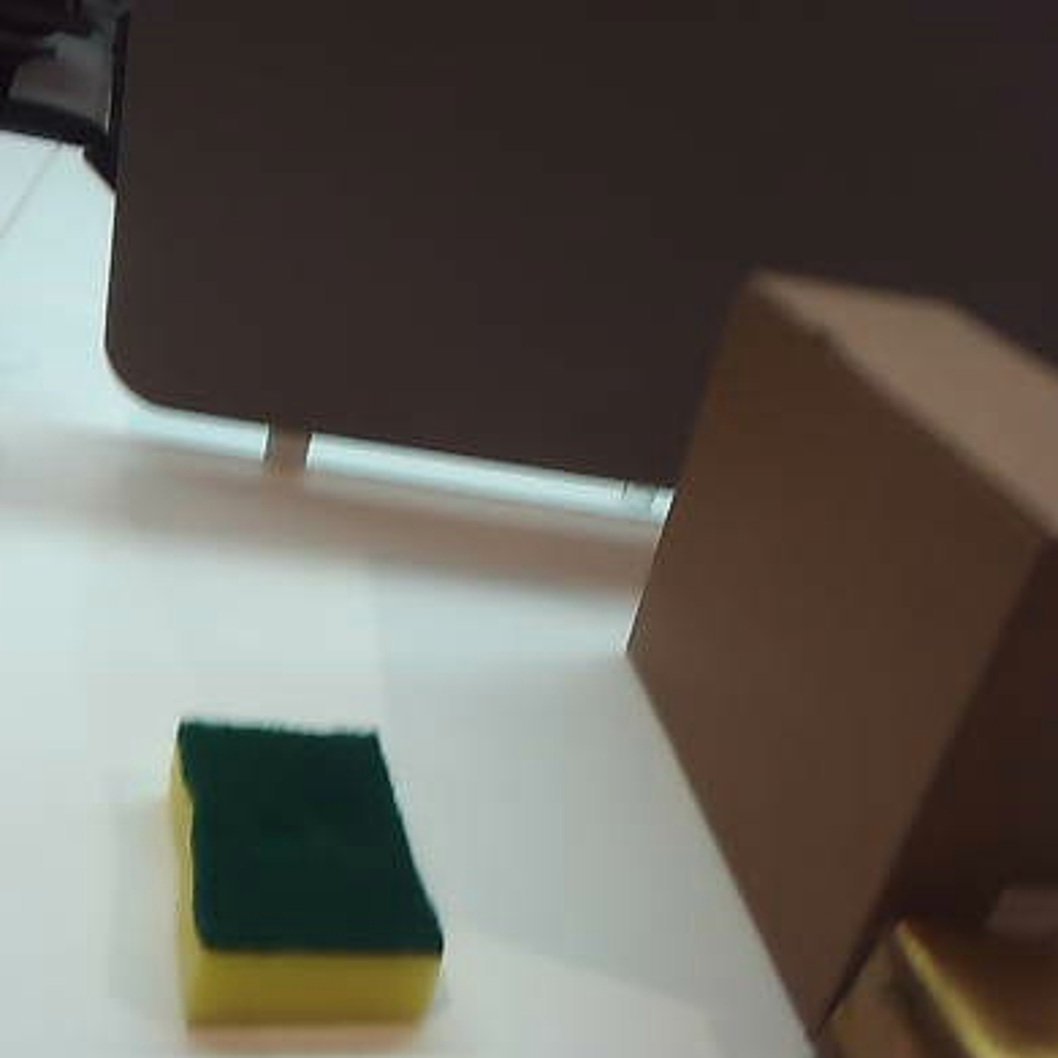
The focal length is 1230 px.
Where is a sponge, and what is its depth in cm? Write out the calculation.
Location: (310, 923)
Endpoints: (182, 874), (412, 867)
Span in pixels = √((412 − 182)² + (874 − 867)²) = 230 px
Real span ≈ 6.8 cm
Depth = focal length × real span / span in pixels = 1230 × 6.8 / 230 = 36.4 cm
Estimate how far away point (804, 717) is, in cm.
40.6
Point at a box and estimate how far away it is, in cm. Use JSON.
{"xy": [942, 649], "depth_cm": 33.5}
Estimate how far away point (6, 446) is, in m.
0.626
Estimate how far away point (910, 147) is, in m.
0.607
